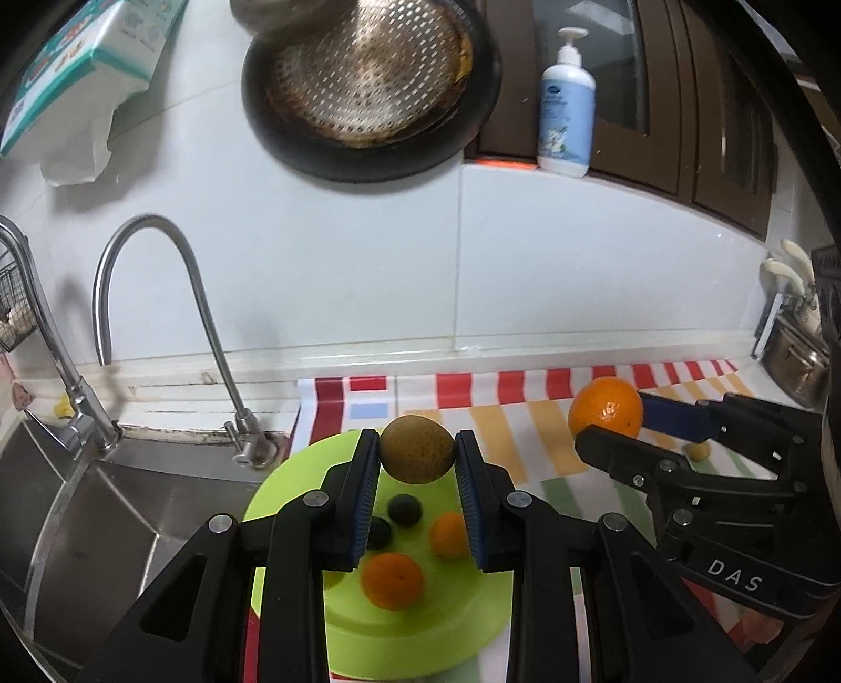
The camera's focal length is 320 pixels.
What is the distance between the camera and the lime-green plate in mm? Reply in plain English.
The lime-green plate appears at a camera distance of 163 millimeters.
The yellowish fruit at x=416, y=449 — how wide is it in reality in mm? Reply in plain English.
The breadth of the yellowish fruit at x=416, y=449 is about 25 millimeters.
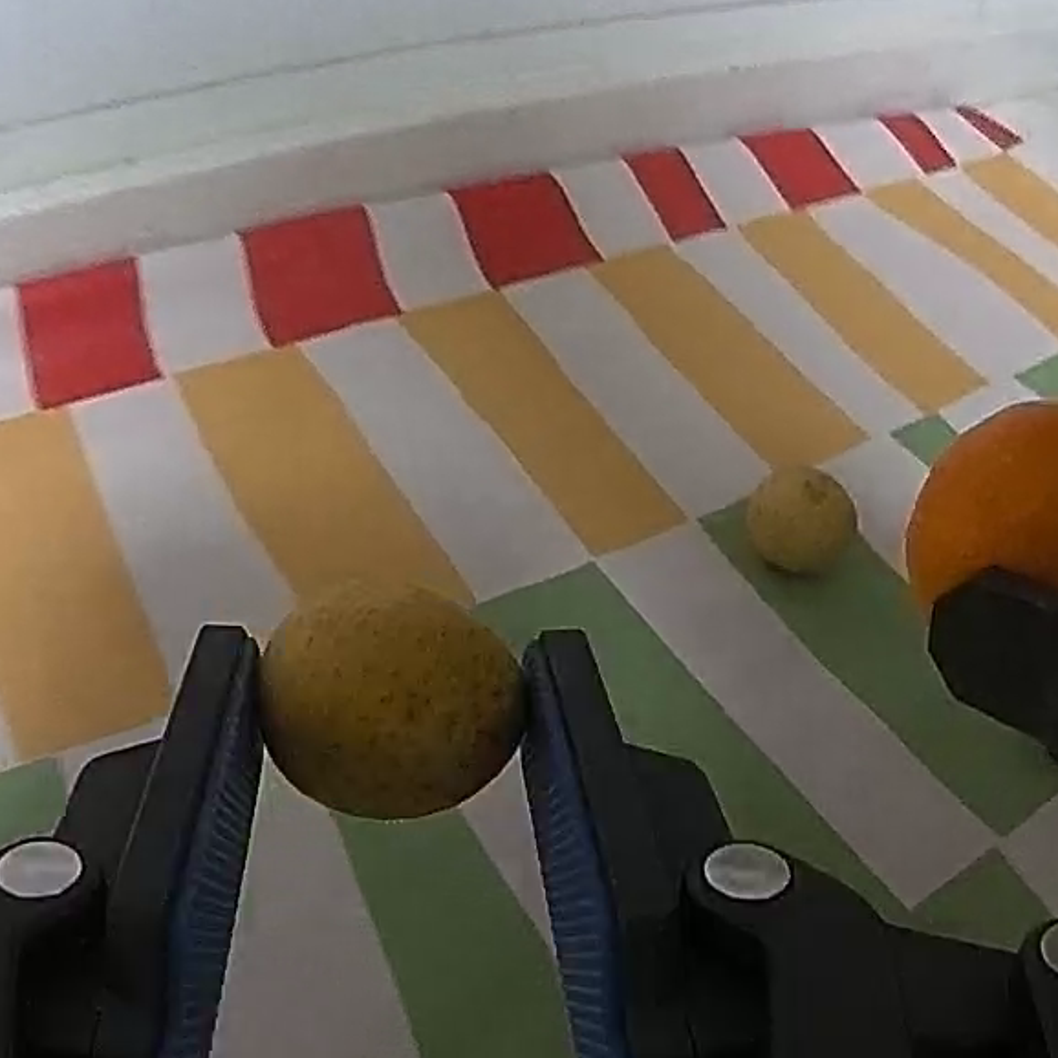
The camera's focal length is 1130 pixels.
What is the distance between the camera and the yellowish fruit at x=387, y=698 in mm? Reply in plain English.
The yellowish fruit at x=387, y=698 appears at a camera distance of 104 millimeters.
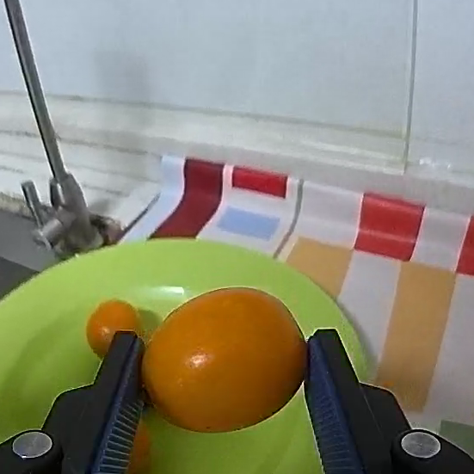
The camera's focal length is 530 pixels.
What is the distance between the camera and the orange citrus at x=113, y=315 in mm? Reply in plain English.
The orange citrus at x=113, y=315 appears at a camera distance of 267 millimeters.
